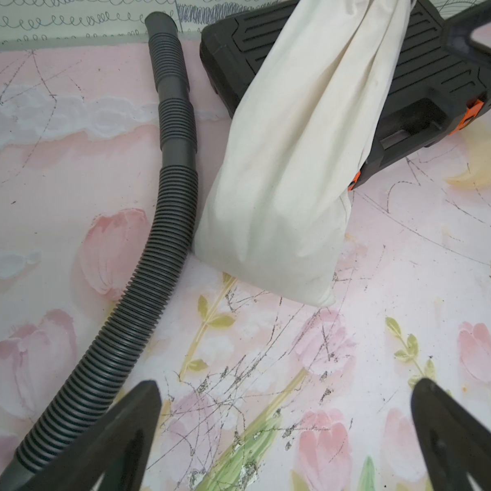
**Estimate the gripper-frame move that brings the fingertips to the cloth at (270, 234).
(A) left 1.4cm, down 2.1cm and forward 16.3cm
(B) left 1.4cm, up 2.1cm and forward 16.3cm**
A

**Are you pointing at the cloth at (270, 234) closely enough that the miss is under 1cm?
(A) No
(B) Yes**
A

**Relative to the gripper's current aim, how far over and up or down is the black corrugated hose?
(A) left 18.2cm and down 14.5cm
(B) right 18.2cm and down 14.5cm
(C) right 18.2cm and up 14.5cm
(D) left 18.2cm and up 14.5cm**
A

